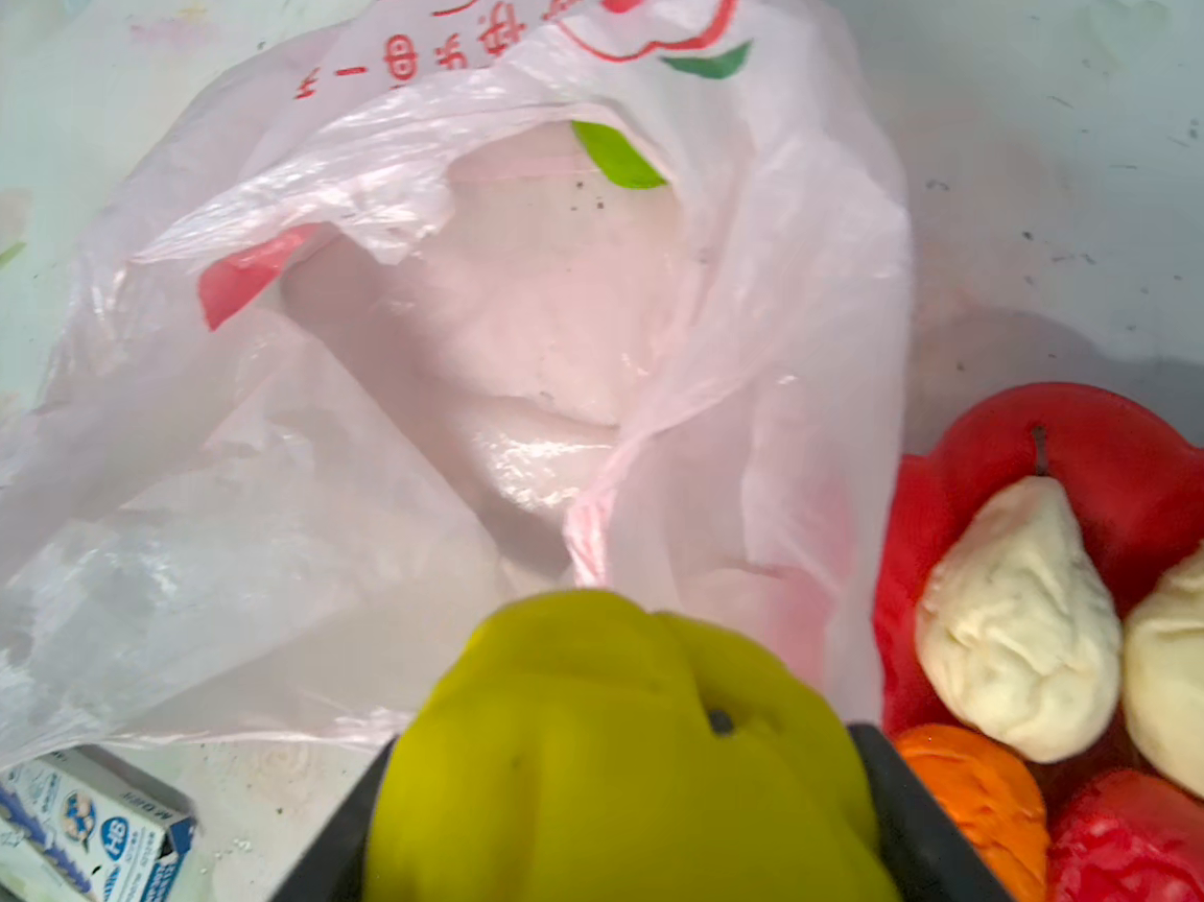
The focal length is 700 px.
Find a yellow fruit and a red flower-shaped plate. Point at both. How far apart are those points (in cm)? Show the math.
Yellow fruit: pixel (664, 845), depth ~ 6.7 cm
Red flower-shaped plate: pixel (1159, 493), depth ~ 25.9 cm
Offset in the image plane ~ 19.8 cm
Depth offset = 25.9 - 6.7 = 19.2 cm
Total distance = sqrt(offset in the image plane**2 + depth offset**2) = sqrt(19.8**2 + 19.2**2) = 27.6 cm
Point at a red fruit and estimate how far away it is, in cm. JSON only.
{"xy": [1165, 888], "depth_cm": 21.0}
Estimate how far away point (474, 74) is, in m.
0.196
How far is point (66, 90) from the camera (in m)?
0.499
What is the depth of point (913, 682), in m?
0.278
